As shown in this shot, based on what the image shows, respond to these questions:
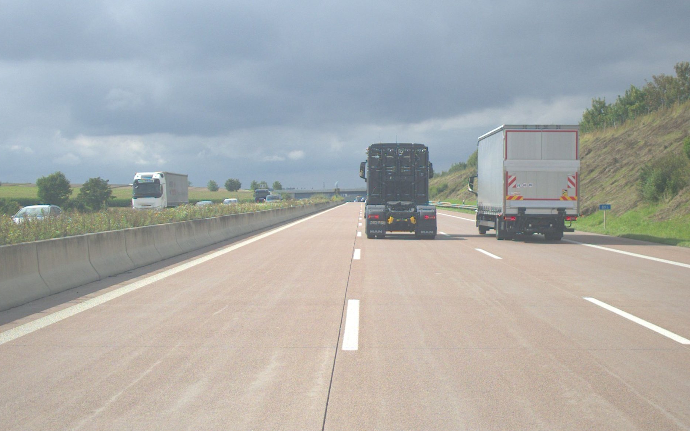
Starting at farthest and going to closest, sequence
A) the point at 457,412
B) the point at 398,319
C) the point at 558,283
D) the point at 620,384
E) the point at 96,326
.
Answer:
1. the point at 558,283
2. the point at 398,319
3. the point at 96,326
4. the point at 620,384
5. the point at 457,412

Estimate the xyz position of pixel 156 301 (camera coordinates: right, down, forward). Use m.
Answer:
(-2.65, 1.21, 17.75)

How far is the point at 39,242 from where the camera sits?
18578mm

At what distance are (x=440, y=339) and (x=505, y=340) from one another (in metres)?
0.70

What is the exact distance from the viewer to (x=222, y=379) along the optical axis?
10.5m

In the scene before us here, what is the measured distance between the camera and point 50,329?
14.2 m

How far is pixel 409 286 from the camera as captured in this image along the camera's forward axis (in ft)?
68.5

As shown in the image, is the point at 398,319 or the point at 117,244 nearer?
the point at 398,319

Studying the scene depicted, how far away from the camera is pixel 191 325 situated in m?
14.6

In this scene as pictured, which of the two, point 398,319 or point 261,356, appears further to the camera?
point 398,319

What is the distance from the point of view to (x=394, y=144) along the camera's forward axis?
4786 cm

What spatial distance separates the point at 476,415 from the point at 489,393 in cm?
87

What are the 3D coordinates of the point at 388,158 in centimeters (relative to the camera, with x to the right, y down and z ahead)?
(167, -216, 4789)

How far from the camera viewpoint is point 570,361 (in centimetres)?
1172

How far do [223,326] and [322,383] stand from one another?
15.2 feet

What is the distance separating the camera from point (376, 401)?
941 centimetres

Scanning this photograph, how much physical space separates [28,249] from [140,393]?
874cm

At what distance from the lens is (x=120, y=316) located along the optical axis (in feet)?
51.4

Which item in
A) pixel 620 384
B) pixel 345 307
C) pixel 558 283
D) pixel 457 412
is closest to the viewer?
pixel 457 412

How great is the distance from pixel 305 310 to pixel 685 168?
175 feet

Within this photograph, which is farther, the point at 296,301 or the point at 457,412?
the point at 296,301

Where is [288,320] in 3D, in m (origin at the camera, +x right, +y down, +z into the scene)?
(-0.69, 1.27, 15.38)

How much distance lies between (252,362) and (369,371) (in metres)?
1.21
